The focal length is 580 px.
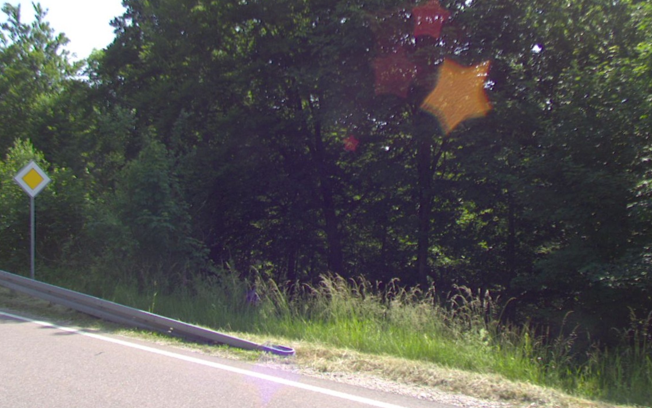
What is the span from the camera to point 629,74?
45.6ft

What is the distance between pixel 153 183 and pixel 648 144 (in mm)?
11520

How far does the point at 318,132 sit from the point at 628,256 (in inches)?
581

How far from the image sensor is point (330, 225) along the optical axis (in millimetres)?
30995

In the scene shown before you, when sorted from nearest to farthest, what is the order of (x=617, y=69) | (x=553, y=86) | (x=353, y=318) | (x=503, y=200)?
(x=617, y=69)
(x=503, y=200)
(x=553, y=86)
(x=353, y=318)

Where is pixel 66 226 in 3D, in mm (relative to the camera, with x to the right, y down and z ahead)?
(-8159, 679, 17846)

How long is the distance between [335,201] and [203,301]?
14.9m

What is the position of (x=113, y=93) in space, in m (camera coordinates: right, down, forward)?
(-13.03, -6.58, 35.10)

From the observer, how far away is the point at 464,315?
55.9ft

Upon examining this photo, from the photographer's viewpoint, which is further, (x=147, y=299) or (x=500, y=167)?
(x=500, y=167)

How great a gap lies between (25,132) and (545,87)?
4432 centimetres

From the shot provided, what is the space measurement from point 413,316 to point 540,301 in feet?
14.1

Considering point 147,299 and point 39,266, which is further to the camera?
point 39,266

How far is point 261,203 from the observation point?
2586 centimetres

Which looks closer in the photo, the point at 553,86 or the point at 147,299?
the point at 147,299

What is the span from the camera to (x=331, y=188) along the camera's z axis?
23.6 meters

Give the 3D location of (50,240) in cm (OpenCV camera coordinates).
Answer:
(-958, 123, 1975)

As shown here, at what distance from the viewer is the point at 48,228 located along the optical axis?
18.2 metres

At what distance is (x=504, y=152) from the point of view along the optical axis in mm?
15231

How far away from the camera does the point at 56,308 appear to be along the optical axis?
10.8m

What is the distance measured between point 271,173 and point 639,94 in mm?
10855

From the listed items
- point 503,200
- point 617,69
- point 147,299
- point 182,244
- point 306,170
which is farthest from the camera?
point 306,170

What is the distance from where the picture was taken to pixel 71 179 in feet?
61.8
